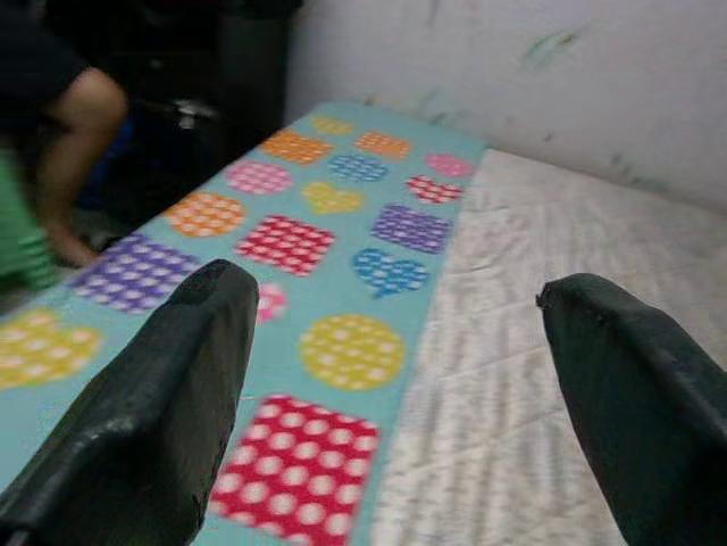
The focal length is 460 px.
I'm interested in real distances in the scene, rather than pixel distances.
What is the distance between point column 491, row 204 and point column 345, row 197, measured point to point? approx. 32.8 centimetres
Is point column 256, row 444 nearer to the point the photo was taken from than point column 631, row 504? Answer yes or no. no
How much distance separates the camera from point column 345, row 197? approx. 91.6 centimetres
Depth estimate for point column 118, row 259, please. approx. 65.9 centimetres
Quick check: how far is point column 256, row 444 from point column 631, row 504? approx. 44.7 centimetres
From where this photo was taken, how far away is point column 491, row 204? approx. 100.9 centimetres
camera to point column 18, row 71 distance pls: approx. 86.6 centimetres
